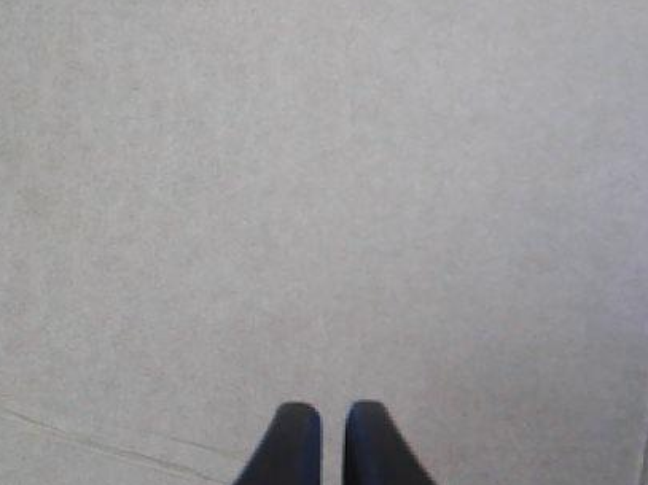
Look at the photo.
The range from the camera to pixel (x=18, y=377) is 24.1 cm.
Along the camera's viewing axis, pixel (x=441, y=294) is 20.6 cm out.
The straight-line distance between pixel (x=575, y=147) and pixel (x=382, y=285) is 6.1 cm.
The camera sees pixel (x=187, y=388) at a depth of 22.4 cm.
The camera sees pixel (x=382, y=285) at a depth of 21.1 cm.
The estimated depth of pixel (x=575, y=147) from the camera is 20.2 cm.
Pixel (x=255, y=37) sits 23.1 cm from the camera.
The distance between the lens and pixel (x=507, y=15) is 21.0 cm.
